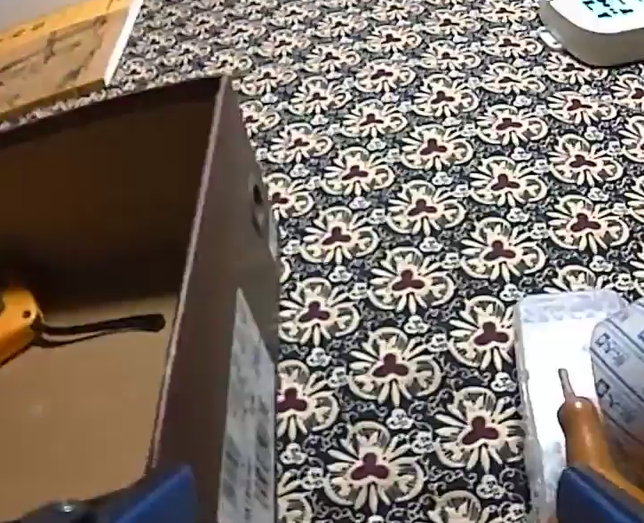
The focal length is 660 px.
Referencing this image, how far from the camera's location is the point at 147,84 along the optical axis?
0.518 metres

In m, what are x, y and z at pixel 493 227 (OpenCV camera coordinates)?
(0.091, -0.019, 0.346)

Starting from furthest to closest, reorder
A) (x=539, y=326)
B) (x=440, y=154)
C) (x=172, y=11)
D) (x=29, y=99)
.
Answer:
(x=172, y=11) → (x=29, y=99) → (x=440, y=154) → (x=539, y=326)

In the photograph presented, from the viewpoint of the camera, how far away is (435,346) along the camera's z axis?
0.307m

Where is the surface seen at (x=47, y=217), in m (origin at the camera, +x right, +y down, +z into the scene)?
(-0.155, -0.027, 0.351)

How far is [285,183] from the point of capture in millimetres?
407

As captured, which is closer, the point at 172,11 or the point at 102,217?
the point at 102,217

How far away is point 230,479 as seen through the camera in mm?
217

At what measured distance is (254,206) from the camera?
0.312 metres

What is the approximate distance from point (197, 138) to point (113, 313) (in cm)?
11.5

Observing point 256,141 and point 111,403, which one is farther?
point 256,141

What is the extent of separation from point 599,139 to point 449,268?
0.134m

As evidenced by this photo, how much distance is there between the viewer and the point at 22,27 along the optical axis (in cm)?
64.7

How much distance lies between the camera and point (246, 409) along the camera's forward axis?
0.819 ft

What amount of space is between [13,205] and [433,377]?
0.245m

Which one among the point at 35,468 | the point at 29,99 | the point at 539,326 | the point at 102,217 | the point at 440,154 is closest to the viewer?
the point at 539,326

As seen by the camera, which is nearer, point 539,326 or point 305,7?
point 539,326

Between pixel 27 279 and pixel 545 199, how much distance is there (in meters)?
0.310

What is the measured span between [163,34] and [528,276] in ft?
1.390

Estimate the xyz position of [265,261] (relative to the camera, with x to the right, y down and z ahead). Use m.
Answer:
(-0.027, 0.000, 0.319)

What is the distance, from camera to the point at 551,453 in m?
0.239

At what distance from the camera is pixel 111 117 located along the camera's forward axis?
30.9 centimetres

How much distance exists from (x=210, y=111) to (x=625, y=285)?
22.1 cm
